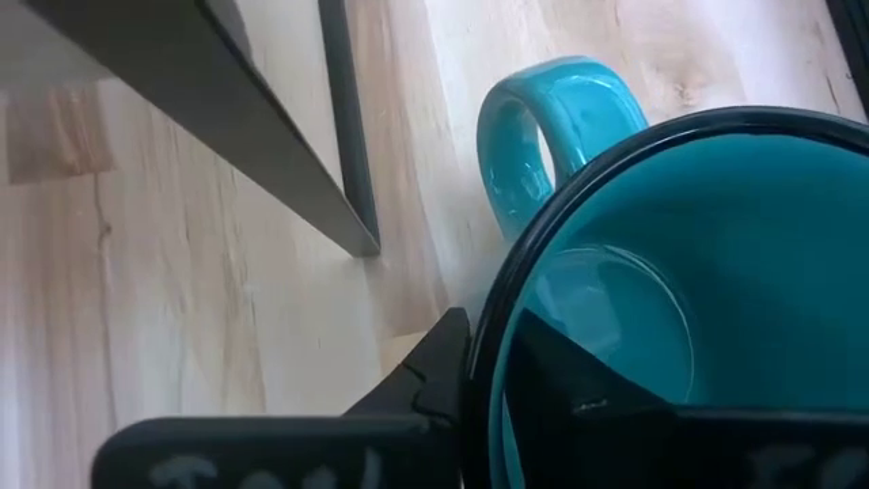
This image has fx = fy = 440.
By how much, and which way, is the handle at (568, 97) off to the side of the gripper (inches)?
From here, 0.9 inches to the right.
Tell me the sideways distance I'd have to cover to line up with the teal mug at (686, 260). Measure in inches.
It's 2.4 inches to the right.
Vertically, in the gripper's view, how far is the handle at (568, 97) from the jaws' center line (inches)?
That's 2.0 inches up, gripper frame.
